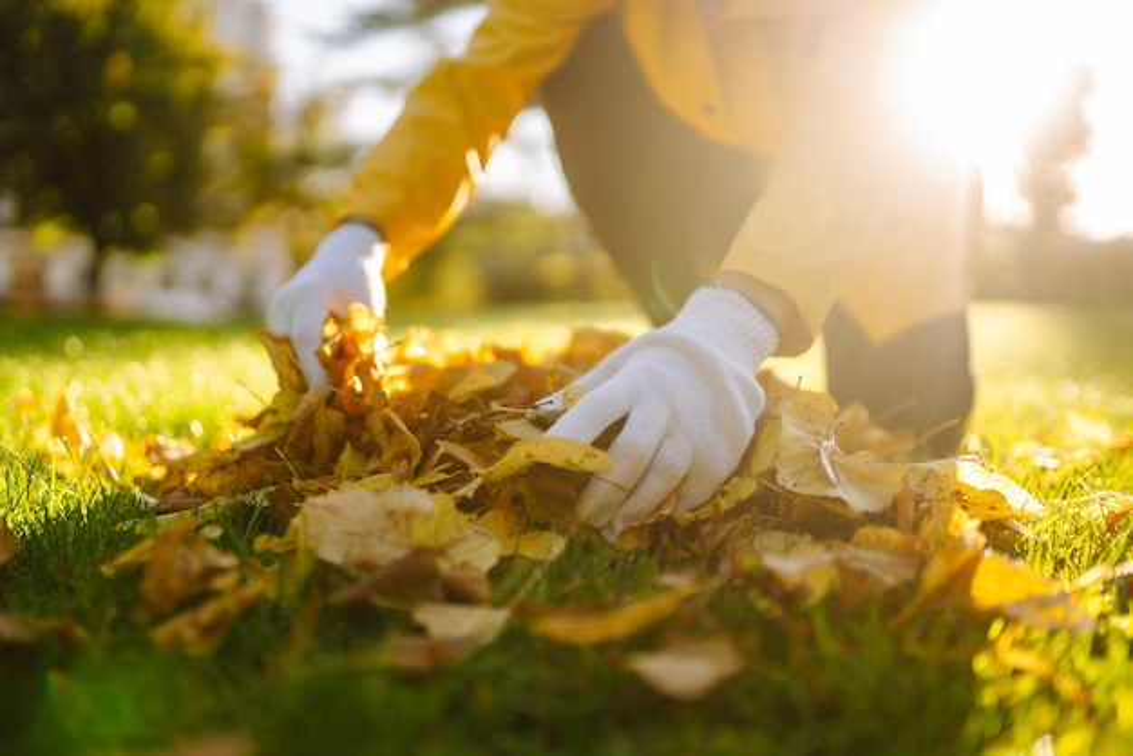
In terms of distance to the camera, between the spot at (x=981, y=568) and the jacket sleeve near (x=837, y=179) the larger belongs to the jacket sleeve near (x=837, y=179).
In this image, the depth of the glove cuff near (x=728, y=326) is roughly 111 cm.
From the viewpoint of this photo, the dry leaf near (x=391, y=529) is 94 cm away.
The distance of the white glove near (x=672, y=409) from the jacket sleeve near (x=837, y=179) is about 28 cm.
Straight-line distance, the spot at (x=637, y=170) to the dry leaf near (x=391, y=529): 82 cm.
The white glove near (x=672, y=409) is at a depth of 103 cm.
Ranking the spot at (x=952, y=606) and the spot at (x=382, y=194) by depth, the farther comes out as the spot at (x=382, y=194).
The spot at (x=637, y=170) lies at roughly 167 cm from the camera.
